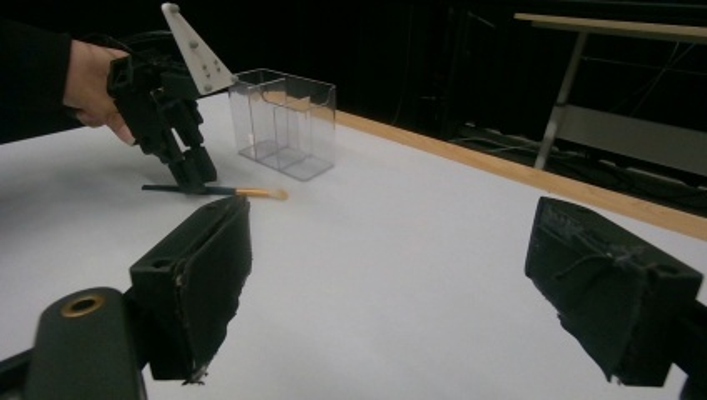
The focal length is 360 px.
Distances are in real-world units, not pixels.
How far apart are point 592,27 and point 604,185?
3.437 feet

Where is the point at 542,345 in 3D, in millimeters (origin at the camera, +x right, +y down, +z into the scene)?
(129, 99, 245)

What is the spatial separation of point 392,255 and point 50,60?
1.100 feet

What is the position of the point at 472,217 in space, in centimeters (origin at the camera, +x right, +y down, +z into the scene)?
(12.3, 1.8, 37.3)

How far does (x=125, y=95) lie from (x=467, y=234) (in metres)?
0.33

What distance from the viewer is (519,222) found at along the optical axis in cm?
36.7

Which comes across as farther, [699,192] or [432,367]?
[699,192]

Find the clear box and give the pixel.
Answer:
[284,125]

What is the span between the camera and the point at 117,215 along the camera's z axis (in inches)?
14.13

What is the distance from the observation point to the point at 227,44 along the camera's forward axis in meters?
1.27

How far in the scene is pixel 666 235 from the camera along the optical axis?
1.163 ft

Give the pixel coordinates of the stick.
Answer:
(219, 190)

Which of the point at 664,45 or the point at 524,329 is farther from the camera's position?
the point at 664,45

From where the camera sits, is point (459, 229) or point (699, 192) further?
point (699, 192)

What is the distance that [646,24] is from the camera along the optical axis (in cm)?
86.4

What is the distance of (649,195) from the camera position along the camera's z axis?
1667mm

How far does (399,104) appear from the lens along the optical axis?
183.8 cm

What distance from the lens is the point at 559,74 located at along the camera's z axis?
180.8cm

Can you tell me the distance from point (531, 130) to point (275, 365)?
212.7cm
